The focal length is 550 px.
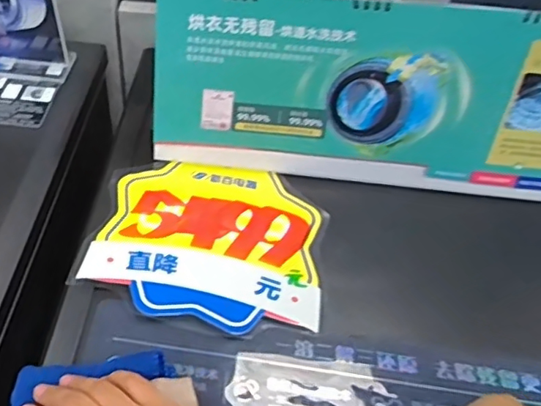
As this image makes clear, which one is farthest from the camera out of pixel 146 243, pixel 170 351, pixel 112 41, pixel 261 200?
pixel 112 41

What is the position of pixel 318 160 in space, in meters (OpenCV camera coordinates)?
(0.043, -0.043, 0.554)

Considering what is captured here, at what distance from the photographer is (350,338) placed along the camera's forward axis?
1.544 feet

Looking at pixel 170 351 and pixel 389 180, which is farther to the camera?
pixel 389 180

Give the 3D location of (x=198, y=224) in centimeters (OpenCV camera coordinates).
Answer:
(-7.0, 2.0, 51.4)

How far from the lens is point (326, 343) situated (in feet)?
1.503

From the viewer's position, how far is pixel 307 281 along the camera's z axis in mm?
493

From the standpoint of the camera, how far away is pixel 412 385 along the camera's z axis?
451 millimetres

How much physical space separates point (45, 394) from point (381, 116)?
36.9 centimetres

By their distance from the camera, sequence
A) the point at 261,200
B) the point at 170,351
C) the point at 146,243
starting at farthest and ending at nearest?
the point at 261,200 → the point at 146,243 → the point at 170,351

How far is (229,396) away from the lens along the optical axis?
1.386 ft

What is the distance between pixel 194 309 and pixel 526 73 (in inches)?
13.76

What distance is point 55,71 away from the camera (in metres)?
0.619

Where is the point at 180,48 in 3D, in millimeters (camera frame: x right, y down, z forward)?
(-83, -140, 480)

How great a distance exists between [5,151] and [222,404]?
19.93 inches

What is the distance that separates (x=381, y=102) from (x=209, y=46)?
6.52 inches

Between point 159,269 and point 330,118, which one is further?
point 330,118

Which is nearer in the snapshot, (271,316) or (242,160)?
(271,316)

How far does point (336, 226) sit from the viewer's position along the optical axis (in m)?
0.544

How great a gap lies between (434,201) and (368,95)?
0.465 feet

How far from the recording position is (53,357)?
409 millimetres

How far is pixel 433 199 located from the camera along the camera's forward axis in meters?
0.587
